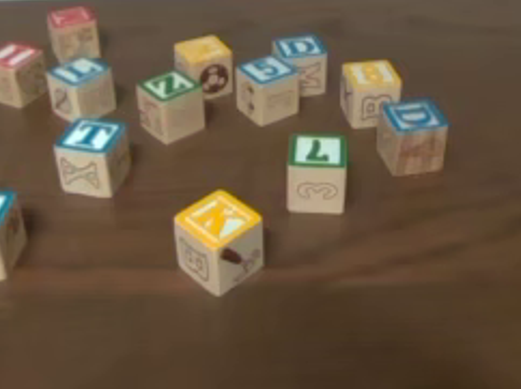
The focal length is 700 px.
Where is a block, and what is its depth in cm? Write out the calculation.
Position in the image: (220, 254)
Opposite edges: (184, 267), (256, 213)
Span in pixels = sqrt((256 - 184)**2 + (267 - 213)**2) = 90 px
Physical span ~ 4.3 cm
Distance from the camera = focal length * physical span / span in pixels = 700 * 4.3 / 90 = 33.4 cm
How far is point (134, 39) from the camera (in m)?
0.543
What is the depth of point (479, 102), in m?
0.461
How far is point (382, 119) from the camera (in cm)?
39.5
